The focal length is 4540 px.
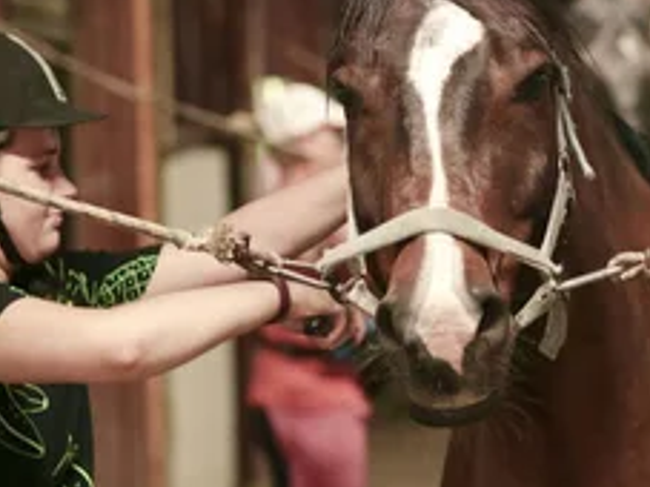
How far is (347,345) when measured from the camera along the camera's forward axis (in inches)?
243

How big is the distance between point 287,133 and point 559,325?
20.1 feet

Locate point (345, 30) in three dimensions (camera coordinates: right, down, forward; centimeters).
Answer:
(2, -25, 524)

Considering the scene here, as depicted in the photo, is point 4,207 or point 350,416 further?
point 350,416

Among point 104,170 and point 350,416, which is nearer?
point 350,416

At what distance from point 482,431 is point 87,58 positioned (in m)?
11.4

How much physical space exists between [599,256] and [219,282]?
0.48 m

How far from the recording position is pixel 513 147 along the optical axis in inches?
203

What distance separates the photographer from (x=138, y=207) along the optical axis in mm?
17217

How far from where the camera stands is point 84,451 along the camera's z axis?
5.35 meters

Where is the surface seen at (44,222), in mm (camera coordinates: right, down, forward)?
(-321, -25, 5206)

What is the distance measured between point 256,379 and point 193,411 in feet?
24.9

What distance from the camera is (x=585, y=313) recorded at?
567cm

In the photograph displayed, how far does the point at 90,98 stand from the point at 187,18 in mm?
3699

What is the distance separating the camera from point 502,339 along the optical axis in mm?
4820

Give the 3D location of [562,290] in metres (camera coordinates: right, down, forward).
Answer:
(0.27, 0.05, 5.22)

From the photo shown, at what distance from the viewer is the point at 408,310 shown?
4769 millimetres

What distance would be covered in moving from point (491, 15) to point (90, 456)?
2.39ft

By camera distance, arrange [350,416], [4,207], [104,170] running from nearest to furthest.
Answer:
[4,207]
[350,416]
[104,170]

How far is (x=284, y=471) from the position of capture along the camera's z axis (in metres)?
11.6

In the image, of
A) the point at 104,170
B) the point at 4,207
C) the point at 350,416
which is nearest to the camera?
the point at 4,207
